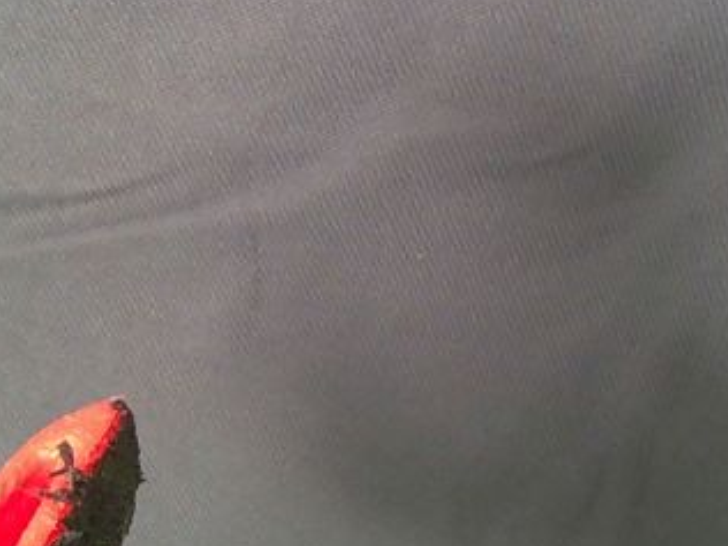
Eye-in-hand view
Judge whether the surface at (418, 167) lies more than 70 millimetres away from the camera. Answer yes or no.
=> yes
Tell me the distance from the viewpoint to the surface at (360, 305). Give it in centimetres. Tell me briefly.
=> The depth of the surface at (360, 305) is 16.7 centimetres.
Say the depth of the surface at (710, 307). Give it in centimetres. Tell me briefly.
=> Seen from the camera, the surface at (710, 307) lies at a depth of 16.3 centimetres.
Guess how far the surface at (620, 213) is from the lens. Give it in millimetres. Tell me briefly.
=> The estimated depth of the surface at (620, 213) from the camera is 157 millimetres.
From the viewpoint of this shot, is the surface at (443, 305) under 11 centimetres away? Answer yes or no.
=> no
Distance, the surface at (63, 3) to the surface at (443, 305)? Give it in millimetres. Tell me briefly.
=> The Euclidean distance from the surface at (63, 3) to the surface at (443, 305) measures 85 millimetres.
